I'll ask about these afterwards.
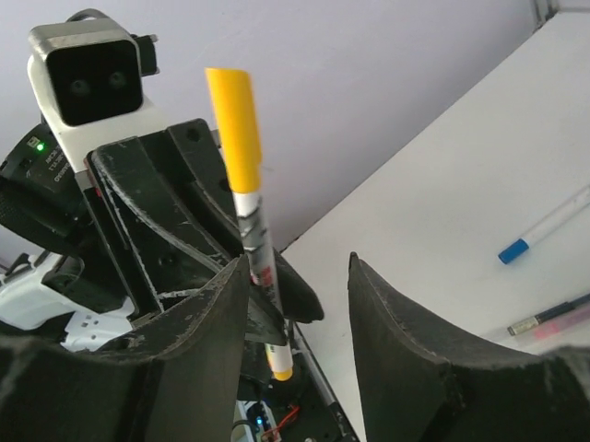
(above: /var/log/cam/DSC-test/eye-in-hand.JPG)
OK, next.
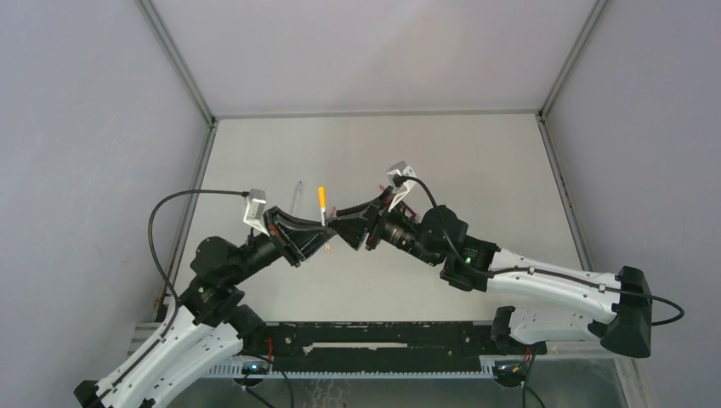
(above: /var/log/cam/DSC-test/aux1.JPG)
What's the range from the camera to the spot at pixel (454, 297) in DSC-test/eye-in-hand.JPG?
It's about 48.0 cm away.
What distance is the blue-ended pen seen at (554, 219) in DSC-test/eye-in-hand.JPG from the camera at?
Roughly 46.1 cm from the viewpoint.
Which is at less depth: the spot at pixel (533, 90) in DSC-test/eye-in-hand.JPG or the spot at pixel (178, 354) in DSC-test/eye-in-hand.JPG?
The spot at pixel (178, 354) in DSC-test/eye-in-hand.JPG is closest.
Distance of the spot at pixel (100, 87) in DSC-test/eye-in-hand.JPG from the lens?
Maybe 19.6 cm.
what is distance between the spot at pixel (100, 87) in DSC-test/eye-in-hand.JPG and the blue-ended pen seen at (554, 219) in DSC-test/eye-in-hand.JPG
Approximately 48.6 cm.
